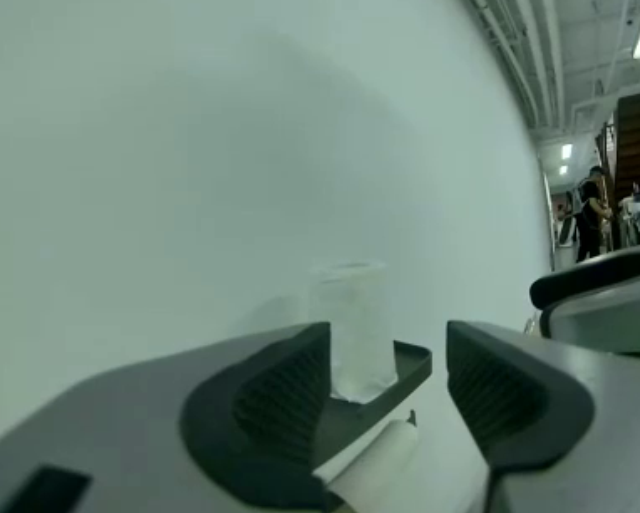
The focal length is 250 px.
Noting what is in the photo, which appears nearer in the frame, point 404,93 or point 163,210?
point 163,210

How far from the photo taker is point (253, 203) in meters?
0.208

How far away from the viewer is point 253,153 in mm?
206

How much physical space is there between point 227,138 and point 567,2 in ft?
7.980

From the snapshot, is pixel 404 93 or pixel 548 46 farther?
pixel 548 46

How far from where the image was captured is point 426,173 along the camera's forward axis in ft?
1.290

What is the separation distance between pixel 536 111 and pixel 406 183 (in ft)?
9.643

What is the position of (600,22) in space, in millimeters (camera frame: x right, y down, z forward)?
(2090, -1770, 615)

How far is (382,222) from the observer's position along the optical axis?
0.312 metres

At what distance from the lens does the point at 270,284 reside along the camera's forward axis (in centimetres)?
21.9

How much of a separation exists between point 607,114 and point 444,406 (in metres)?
4.231

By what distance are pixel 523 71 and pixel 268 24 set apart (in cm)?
237.1

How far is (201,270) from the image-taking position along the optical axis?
18.5 centimetres

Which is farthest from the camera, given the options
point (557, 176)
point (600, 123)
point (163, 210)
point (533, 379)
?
point (557, 176)

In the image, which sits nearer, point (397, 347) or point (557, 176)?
point (397, 347)

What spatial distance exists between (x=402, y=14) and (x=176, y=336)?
65.5 centimetres

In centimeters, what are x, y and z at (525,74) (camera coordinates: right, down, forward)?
(168.1, -151.7, 130.6)

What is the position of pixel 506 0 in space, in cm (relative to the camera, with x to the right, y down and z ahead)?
(99.0, -146.1, 71.2)

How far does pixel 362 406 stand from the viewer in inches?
6.68

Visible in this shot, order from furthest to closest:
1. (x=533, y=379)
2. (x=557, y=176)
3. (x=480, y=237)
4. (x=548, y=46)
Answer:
(x=557, y=176) > (x=548, y=46) > (x=480, y=237) > (x=533, y=379)

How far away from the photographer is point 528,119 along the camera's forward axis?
6.860 feet

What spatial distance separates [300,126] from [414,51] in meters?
0.393

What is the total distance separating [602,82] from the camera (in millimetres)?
1205
